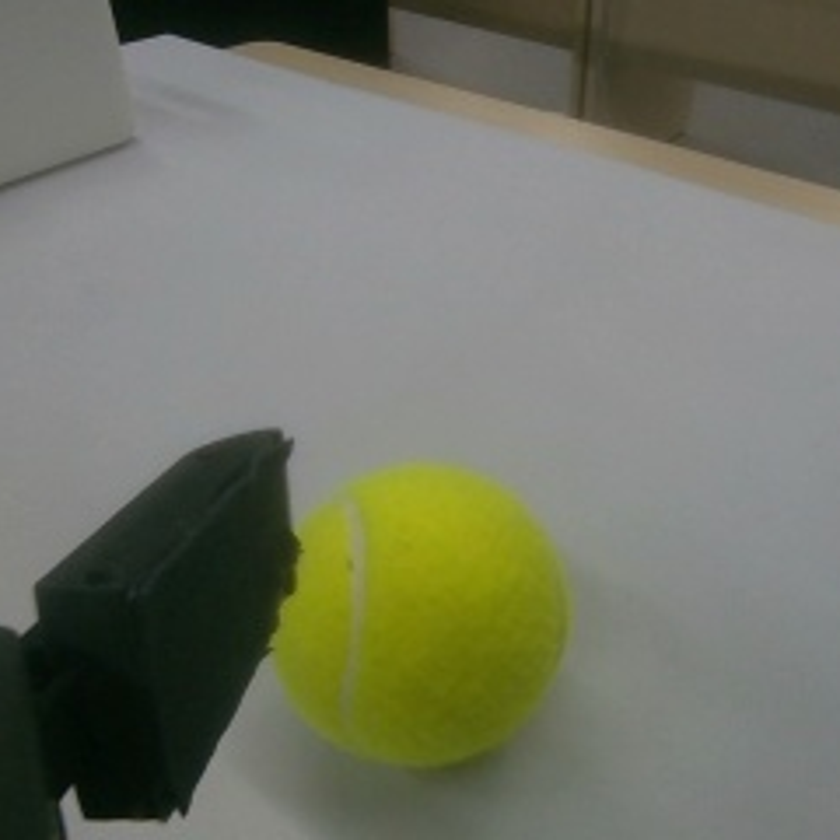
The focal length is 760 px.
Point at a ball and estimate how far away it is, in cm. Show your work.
Location: (421, 614)
Edges: (390, 760), (463, 471)
Size in the image = √((463 - 390)² + (760 - 471)²) = 298 px
Real size ≈ 6.3 cm
Depth = focal length · real size / size in the image = 760 · 6.3 / 298 = 16.1 cm
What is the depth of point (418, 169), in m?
0.443
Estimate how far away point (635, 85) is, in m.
1.923
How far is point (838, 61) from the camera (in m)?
1.443
